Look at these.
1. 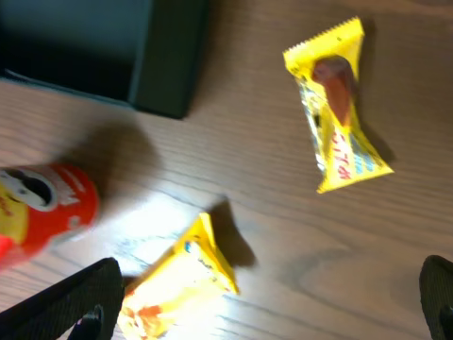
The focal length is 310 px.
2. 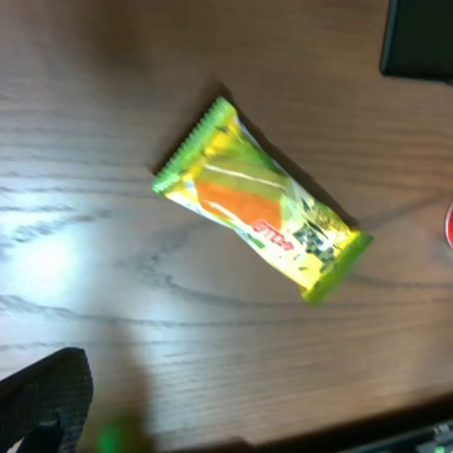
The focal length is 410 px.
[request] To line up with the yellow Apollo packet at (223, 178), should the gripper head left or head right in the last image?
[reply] Left.
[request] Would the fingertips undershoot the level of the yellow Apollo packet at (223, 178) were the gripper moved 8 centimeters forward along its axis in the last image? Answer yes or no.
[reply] Yes.
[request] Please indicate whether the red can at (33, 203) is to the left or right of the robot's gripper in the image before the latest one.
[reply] Left.
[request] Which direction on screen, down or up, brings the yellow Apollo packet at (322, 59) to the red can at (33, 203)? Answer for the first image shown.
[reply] Down.
